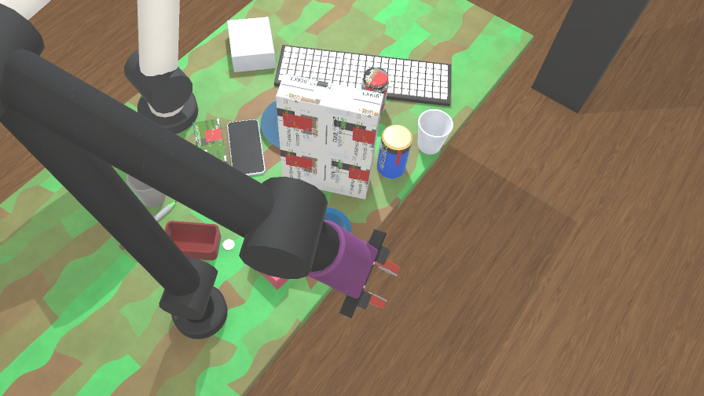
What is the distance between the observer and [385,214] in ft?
4.249

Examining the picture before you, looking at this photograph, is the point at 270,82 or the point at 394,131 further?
the point at 270,82

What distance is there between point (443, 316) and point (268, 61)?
1042 millimetres

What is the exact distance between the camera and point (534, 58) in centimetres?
261.6

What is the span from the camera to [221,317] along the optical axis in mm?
1124

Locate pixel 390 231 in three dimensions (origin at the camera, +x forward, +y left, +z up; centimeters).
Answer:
(214.3, -14.1, -12.1)

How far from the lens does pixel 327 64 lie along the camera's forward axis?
1484mm

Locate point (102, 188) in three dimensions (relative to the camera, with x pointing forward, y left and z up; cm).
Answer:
(73.6, 31.0, 1.2)

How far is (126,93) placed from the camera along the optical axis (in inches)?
93.94

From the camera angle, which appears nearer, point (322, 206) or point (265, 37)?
point (322, 206)

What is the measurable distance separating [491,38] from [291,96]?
2.444 feet

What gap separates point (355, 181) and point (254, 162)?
244 millimetres

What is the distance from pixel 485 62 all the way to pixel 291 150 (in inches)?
24.79

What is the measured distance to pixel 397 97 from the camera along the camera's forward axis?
144.6 cm

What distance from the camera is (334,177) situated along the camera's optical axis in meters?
1.261

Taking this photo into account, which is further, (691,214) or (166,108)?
(691,214)

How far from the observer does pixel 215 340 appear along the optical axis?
3.721 feet
